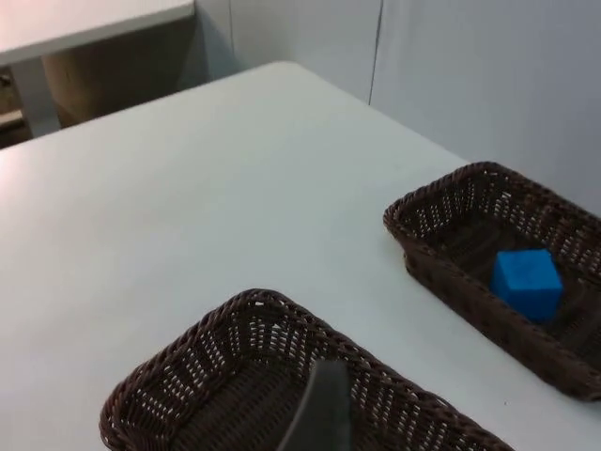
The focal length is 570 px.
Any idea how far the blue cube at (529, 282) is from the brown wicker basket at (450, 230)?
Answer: 147 mm.
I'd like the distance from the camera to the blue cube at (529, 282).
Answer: 544 mm.
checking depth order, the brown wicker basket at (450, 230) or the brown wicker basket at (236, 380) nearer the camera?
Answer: The brown wicker basket at (236, 380).
